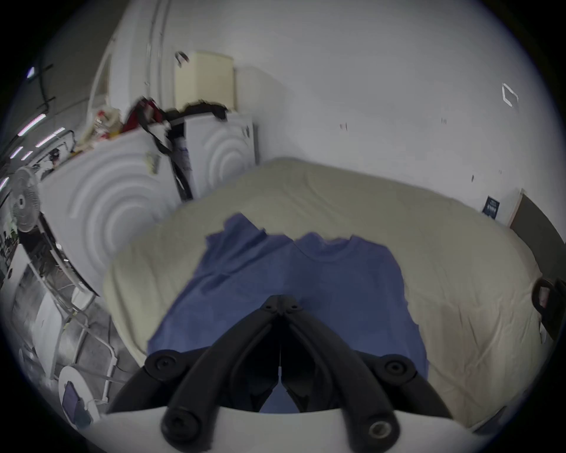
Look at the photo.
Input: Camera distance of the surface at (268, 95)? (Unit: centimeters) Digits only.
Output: 93.1
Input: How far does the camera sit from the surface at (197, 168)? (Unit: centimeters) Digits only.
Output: 68.7
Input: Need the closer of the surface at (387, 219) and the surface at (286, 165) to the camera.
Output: surface at (387, 219)
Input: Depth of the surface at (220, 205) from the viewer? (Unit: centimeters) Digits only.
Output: 53.7
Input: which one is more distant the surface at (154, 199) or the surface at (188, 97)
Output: surface at (188, 97)
